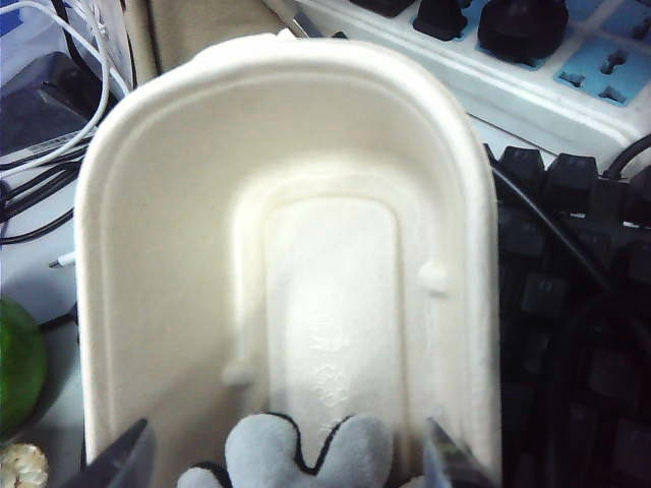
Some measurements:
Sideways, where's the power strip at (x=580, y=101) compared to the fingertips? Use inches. 4.6 right
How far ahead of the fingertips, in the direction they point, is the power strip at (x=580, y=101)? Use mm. 152
